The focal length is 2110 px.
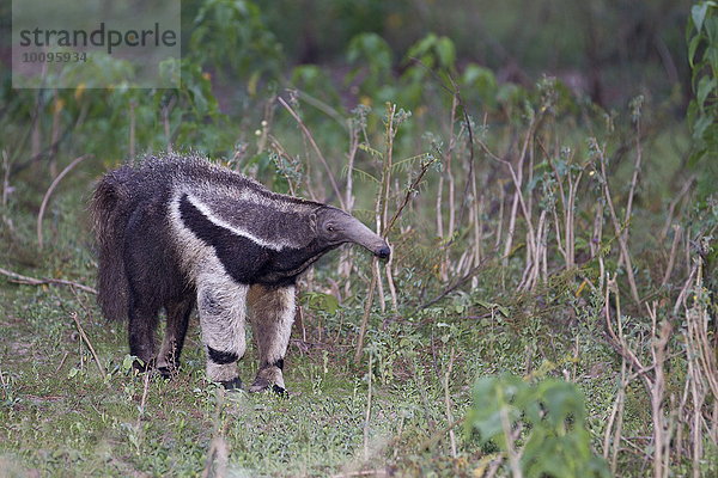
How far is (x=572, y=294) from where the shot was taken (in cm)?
1320

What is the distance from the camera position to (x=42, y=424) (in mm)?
9750

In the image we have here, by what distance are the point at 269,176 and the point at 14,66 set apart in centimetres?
1045

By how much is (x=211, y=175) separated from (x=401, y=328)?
5.44 feet

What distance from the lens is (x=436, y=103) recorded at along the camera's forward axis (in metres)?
23.1

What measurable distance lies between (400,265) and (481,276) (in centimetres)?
102

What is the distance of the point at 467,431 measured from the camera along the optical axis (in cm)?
793

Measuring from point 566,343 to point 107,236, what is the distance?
9.27 feet

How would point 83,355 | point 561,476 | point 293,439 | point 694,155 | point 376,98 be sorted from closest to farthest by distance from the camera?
1. point 561,476
2. point 293,439
3. point 83,355
4. point 694,155
5. point 376,98

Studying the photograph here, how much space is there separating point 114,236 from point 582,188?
476 cm

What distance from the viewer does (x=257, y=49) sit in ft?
67.3

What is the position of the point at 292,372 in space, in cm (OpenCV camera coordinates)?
(-38, 77, 1220)

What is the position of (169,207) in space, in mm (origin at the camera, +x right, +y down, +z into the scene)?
(-1022, -171, 11367)

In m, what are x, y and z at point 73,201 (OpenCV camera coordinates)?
(-2.46, -0.33, 18.20)

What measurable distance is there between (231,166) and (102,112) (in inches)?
225

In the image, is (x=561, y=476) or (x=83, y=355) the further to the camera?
(x=83, y=355)

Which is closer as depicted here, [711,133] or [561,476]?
[561,476]

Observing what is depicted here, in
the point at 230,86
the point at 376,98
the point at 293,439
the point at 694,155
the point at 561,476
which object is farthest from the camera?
the point at 230,86

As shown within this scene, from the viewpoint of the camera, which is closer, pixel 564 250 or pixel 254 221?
pixel 254 221

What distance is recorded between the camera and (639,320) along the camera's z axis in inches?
478

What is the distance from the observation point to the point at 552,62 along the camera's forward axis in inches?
1048

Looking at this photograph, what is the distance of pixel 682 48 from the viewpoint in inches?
1088

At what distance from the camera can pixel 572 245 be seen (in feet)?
43.9
